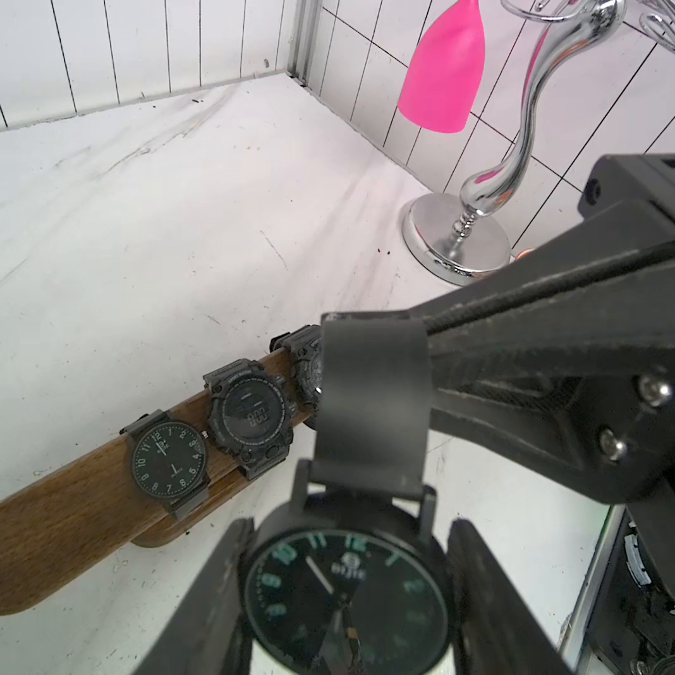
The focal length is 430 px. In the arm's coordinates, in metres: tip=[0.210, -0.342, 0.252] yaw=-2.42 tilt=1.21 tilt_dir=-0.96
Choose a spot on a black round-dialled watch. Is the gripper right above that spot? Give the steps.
Black round-dialled watch: pixel (347, 599)
Going straight down, the gripper lands at: (340, 536)
Gap right in the picture ≈ -0.003 m
Gap up in the picture ≈ -0.013 m
Picture right, in the arm's axes = (cos(yaw), sin(yaw)) = (cos(-2.42), sin(-2.42)) = (-0.751, -0.661)
Picture up, in the arm's axes = (-sin(yaw), cos(yaw)) = (0.661, -0.751)
Move = gap right × picture right + gap up × picture up = -0.003 × (-0.751, -0.661) + (-0.013) × (0.661, -0.751) = (-0.006, 0.012) m
Target = tip + move = (0.210, -0.342) + (-0.006, 0.012) = (0.204, -0.330) m
Distance to move = √((-0.006)² + 0.012²) = 0.013 m
Lined up (within 0.02 m)? 0.013 < 0.02, so yes
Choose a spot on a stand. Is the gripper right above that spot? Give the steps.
Stand: pixel (45, 527)
Going straight down, the gripper lands at: (340, 536)
Gap right in the picture ≈ -0.104 m
Gap up in the picture ≈ 0.033 m
Picture right, in the arm's axes = (cos(yaw), sin(yaw)) = (cos(-2.42), sin(-2.42)) = (-0.751, -0.661)
Picture up, in the arm's axes = (-sin(yaw), cos(yaw)) = (0.661, -0.751)
Move = gap right × picture right + gap up × picture up = -0.104 × (-0.751, -0.661) + 0.033 × (0.661, -0.751) = (0.100, 0.044) m
Target = tip + move = (0.210, -0.342) + (0.100, 0.044) = (0.310, -0.298) m
Distance to move = √(0.100² + 0.044²) = 0.109 m
Lined up (within 0.02 m)? 0.109 ≥ 0.02, so no
